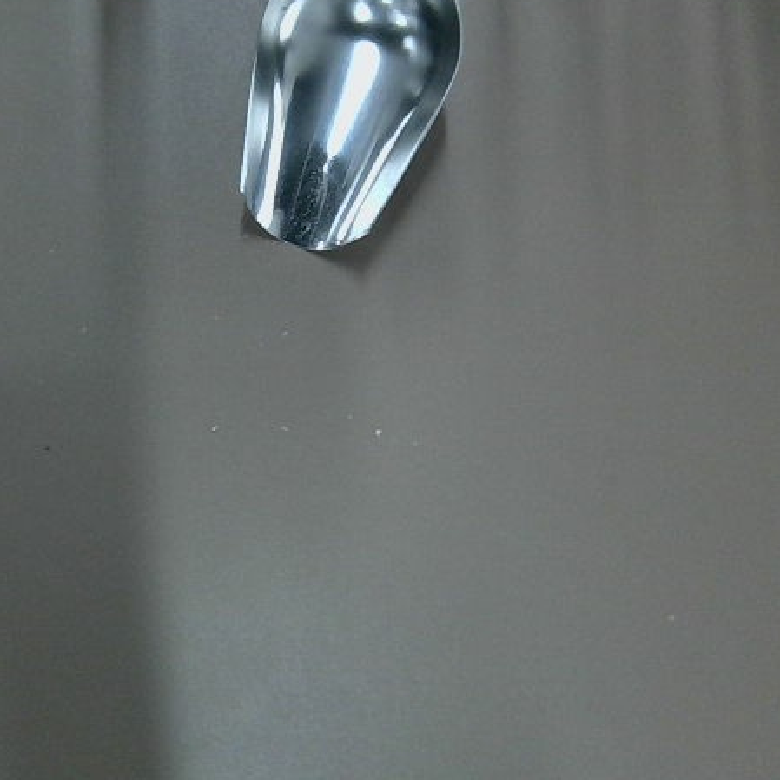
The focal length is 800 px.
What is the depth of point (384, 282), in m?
0.414
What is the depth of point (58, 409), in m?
0.402
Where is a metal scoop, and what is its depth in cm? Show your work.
Position in the image: (358, 49)
Edges: (252, 80), (439, 110)
Apparent size = sqrt((439 - 252)**2 + (110 - 80)**2) = 189 px
True size ~ 9.2 cm
Distance from the camera = focal length * true size / apparent size = 800 * 9.2 / 189 = 38.9 cm
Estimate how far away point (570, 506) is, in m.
0.413
